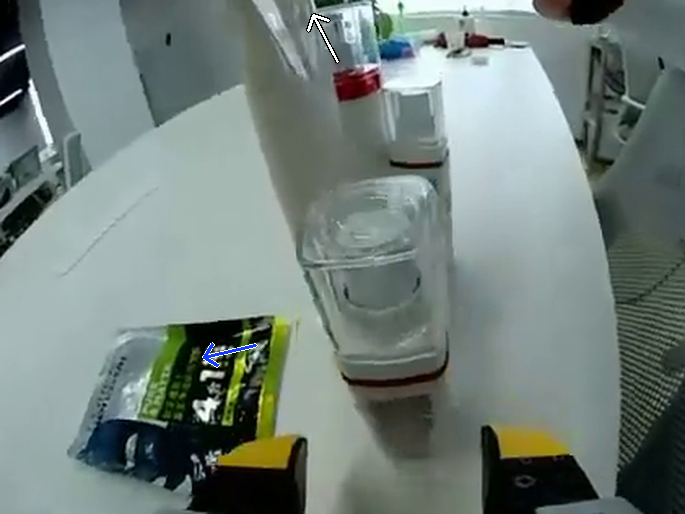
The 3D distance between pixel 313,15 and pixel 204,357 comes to 19.8 cm.
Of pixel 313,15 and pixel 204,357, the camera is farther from pixel 204,357.
